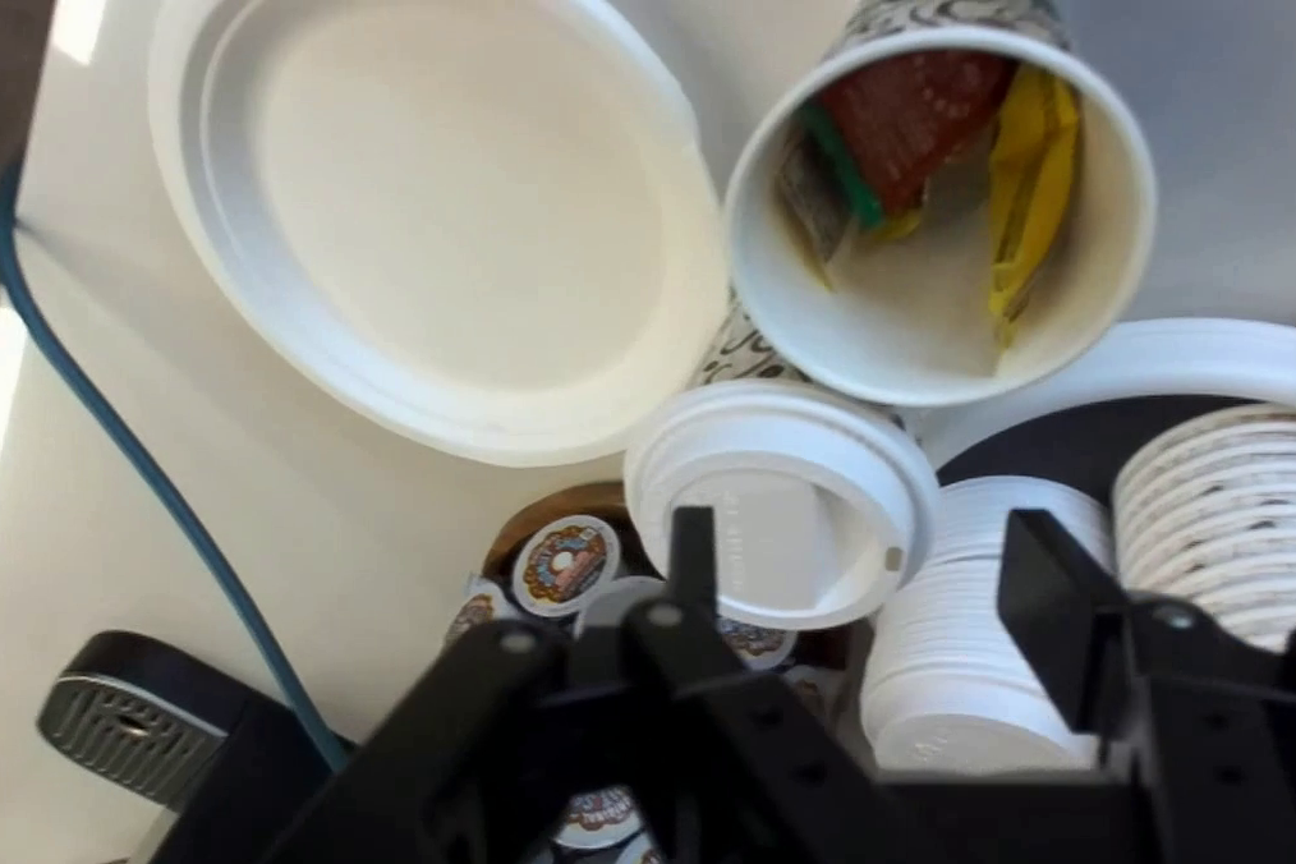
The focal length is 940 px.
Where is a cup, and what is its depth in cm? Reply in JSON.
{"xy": [882, 327], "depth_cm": 24.3}
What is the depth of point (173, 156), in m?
0.349
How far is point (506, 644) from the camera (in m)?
0.114
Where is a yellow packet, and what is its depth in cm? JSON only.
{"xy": [1030, 157], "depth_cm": 23.4}
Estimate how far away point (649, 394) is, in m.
0.383
